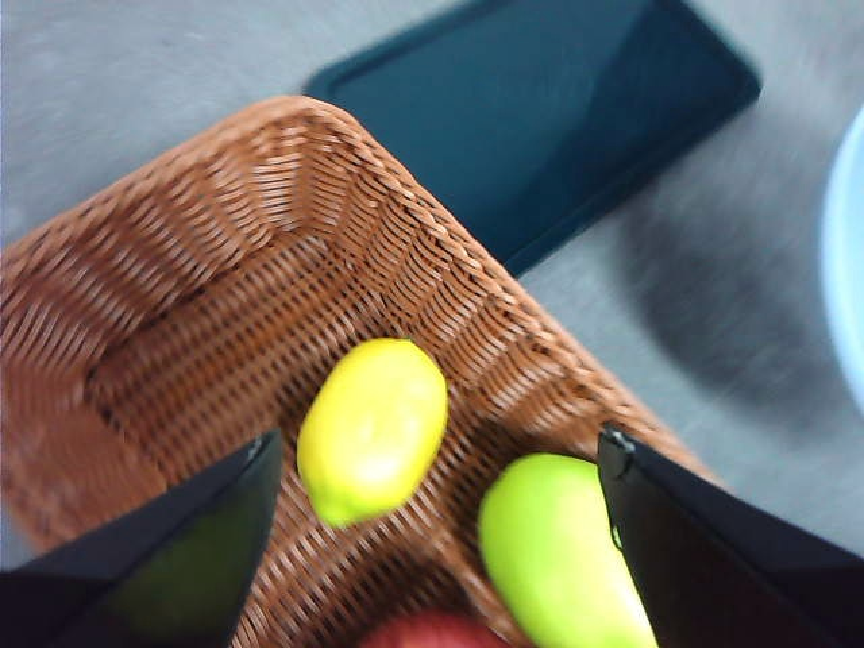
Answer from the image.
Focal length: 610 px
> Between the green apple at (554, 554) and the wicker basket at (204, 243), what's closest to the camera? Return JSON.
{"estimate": "green apple"}
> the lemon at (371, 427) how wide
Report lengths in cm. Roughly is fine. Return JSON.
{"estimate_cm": 5}
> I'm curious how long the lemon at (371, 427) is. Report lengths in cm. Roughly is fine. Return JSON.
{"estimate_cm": 8}
